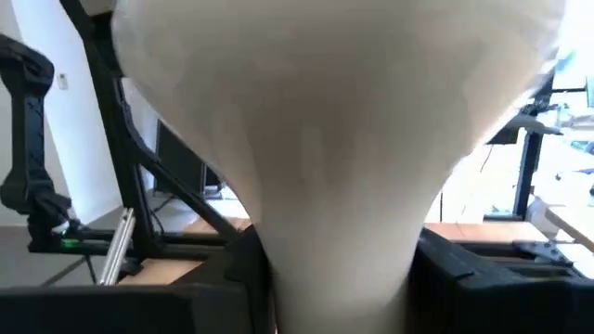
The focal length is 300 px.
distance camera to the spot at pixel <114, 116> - 19.9 inches
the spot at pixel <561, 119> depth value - 65.4 inches
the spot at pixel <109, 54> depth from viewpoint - 4.7 inches
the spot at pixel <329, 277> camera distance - 2.7 inches
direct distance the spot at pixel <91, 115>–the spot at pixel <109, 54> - 113.4 inches
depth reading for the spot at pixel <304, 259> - 2.7 inches
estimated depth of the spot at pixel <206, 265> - 2.6 inches
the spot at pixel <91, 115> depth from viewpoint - 96.3 inches
